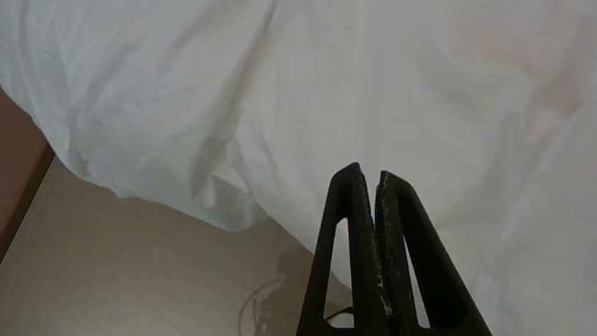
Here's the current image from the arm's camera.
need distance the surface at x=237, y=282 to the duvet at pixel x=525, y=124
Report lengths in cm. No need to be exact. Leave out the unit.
106
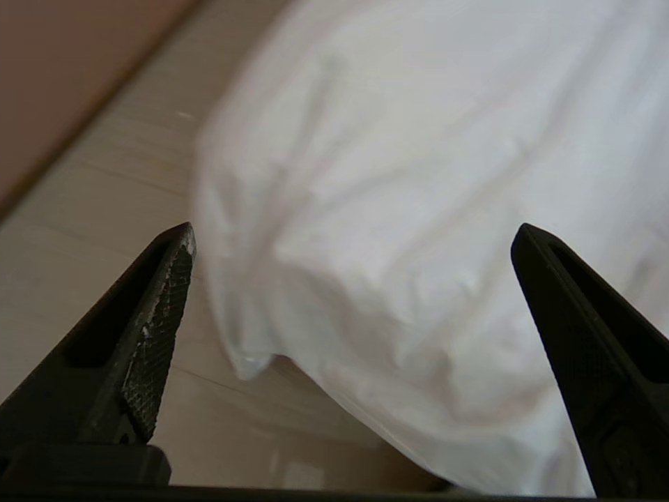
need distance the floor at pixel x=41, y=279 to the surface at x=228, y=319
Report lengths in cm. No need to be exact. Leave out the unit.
66
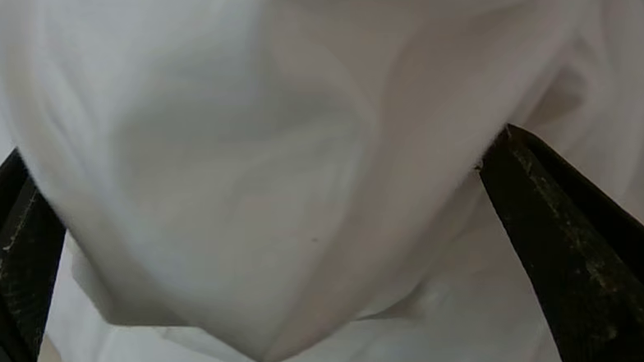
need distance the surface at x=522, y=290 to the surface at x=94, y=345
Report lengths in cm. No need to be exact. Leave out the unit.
24
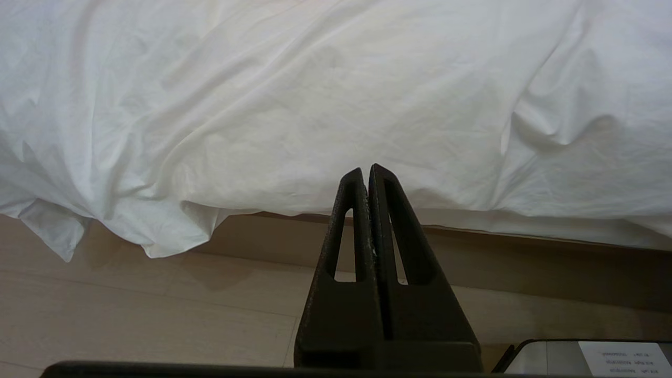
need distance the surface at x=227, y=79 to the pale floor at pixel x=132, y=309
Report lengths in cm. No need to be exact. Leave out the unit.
74
